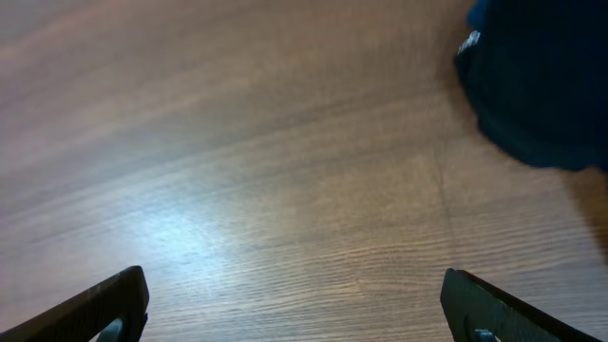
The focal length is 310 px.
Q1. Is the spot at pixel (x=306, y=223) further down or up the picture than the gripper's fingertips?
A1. up

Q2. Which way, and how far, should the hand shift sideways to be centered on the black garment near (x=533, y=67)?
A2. right: 0.159 meters

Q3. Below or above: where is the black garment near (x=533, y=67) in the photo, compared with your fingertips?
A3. above

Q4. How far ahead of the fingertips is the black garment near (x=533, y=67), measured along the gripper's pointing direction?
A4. 0.149 meters

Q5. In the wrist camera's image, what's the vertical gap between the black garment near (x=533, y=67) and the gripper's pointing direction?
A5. up: 0.048 meters

